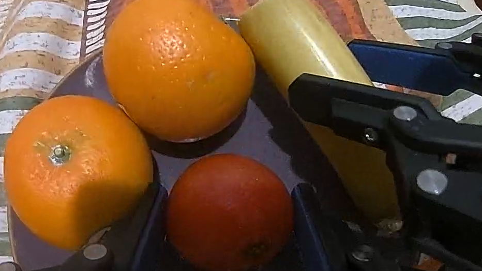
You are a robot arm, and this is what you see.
**When a scanner sweeps this picture from top to bottom, does it reach the reddish fruit at pixel (229, 207) later than the orange at pixel (178, 70)?**
yes

**In pixel coordinates with the origin at the top-left and y increasing downward, which has the larger y value: the reddish fruit at pixel (229, 207) or the orange at pixel (178, 70)?**
the reddish fruit

